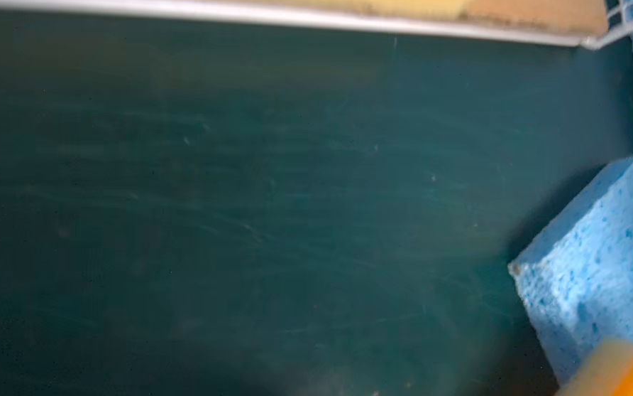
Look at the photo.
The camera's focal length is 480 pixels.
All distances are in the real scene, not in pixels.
the point at 123,181 distance from the point at 470,158: 9.5 cm
camera-to-point at 123,181 distance: 10.1 cm
the point at 4,91 z-depth: 9.6 cm
